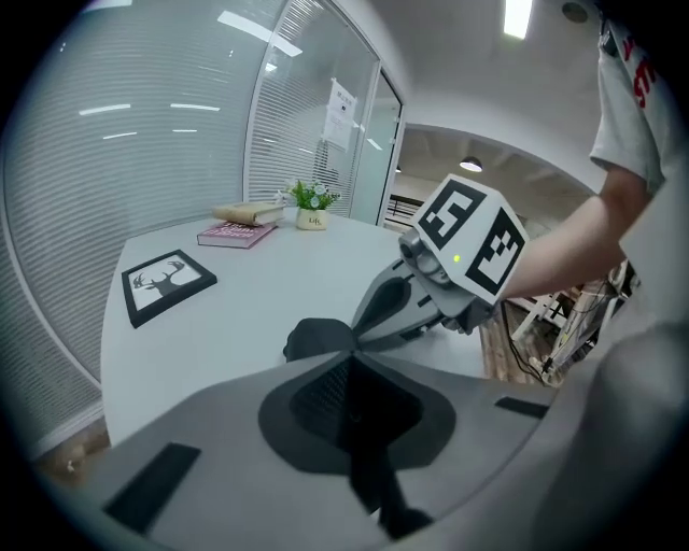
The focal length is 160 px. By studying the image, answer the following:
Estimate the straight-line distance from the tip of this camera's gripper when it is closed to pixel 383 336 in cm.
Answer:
5.0

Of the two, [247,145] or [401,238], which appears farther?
[247,145]

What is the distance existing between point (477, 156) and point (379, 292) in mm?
5254

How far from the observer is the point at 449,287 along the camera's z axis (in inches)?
4.75

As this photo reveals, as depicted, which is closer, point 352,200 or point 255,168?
point 255,168

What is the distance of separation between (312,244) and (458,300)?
0.41 m

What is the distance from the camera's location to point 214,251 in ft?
1.10

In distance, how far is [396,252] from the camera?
53.1cm

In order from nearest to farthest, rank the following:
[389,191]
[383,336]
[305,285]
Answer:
[383,336] < [305,285] < [389,191]

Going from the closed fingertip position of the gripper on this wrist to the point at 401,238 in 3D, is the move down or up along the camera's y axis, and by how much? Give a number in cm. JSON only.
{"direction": "up", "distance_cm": 8.9}

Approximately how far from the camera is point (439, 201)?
0.13 m

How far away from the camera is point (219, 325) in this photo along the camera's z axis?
171 mm

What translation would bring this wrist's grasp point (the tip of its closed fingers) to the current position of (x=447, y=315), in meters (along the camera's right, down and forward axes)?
(0.071, -0.021, 0.003)

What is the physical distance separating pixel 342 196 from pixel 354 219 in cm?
40.3

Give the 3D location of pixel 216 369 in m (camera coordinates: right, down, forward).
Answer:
(-0.133, 0.098, 0.125)

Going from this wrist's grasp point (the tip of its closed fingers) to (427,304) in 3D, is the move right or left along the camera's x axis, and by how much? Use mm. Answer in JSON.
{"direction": "right", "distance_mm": 64}

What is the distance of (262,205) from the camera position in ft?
1.76

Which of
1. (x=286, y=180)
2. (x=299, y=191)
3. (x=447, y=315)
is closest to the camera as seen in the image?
(x=447, y=315)

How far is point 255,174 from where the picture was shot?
0.69 meters

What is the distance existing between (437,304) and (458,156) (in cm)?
531.6

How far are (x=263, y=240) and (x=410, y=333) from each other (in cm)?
45.2

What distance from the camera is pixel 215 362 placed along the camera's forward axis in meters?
0.13

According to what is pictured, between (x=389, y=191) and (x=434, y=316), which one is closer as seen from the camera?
(x=434, y=316)

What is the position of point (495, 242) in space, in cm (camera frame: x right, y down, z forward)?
(10.0, -2.1, 8.5)

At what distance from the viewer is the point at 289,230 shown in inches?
21.67

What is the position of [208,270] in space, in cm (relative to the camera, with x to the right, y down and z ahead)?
(-25.1, -0.6, 24.3)

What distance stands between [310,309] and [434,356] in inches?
7.17
